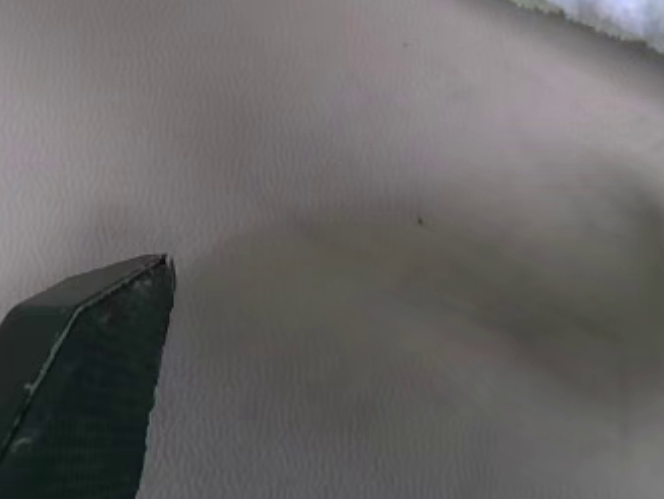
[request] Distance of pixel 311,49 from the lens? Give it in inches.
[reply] 4.9 in
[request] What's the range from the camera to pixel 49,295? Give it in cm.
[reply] 8.3 cm
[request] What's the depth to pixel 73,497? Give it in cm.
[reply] 7.2 cm
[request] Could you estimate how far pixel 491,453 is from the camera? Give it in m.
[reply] 0.107 m
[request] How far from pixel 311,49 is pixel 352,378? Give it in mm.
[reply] 52 mm
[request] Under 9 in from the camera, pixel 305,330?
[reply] Yep
